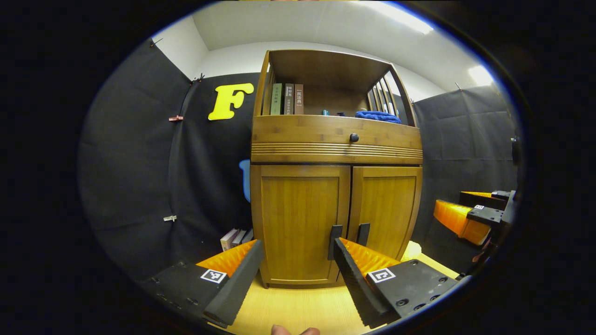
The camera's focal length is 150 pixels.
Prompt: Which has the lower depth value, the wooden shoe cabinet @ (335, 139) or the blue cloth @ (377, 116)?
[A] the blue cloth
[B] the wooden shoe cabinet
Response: [B] the wooden shoe cabinet

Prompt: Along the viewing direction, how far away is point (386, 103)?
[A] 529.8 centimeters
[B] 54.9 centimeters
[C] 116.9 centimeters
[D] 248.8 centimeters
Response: [B] 54.9 centimeters

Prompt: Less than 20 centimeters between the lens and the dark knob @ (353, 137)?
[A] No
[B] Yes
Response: [A] No

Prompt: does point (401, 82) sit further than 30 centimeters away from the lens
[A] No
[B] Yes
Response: [B] Yes

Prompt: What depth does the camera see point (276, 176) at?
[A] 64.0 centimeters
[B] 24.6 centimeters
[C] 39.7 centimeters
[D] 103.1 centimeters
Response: [C] 39.7 centimeters

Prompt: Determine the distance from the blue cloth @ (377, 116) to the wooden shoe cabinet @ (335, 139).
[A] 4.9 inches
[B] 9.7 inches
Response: [B] 9.7 inches

